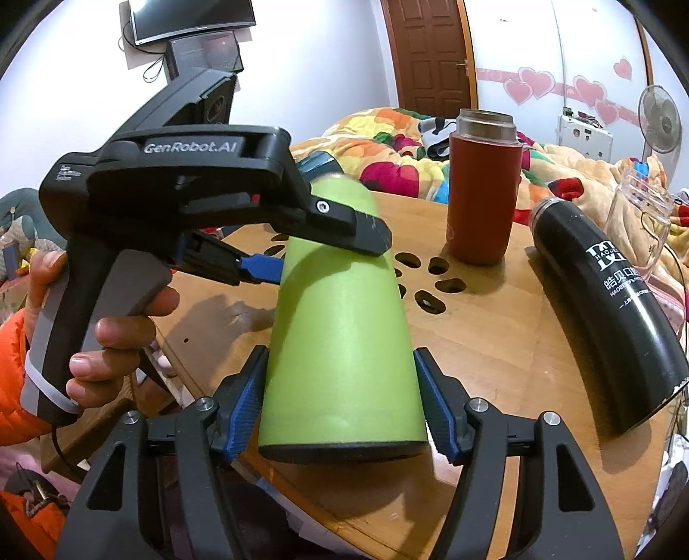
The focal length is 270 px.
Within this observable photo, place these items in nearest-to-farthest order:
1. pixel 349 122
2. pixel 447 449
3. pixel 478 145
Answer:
pixel 447 449 → pixel 478 145 → pixel 349 122

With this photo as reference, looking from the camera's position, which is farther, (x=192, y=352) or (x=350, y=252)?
(x=192, y=352)

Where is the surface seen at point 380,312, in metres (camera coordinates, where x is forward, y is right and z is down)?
(0.102, 0.016, 0.010)

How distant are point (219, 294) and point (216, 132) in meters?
0.192

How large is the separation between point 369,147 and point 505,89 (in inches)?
68.20

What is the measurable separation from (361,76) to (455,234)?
2514mm

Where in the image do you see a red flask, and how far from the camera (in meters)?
(480, 194), 0.171 meters

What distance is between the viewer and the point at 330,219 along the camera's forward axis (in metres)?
0.104

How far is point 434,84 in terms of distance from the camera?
1962 mm

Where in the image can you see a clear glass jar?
(642, 216)

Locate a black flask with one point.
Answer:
(612,310)

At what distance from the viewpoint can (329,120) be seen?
177.0 cm

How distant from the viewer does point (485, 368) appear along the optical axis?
0.139 meters

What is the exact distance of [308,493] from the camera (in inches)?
4.02

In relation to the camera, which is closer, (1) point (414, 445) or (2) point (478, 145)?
(1) point (414, 445)

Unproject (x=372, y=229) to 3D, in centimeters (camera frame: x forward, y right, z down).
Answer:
(12.1, 1.6, -2.6)

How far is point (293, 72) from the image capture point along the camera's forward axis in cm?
133.6

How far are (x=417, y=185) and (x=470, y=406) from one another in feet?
1.622

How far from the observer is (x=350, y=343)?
0.091 meters

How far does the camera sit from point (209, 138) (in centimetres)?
6.9
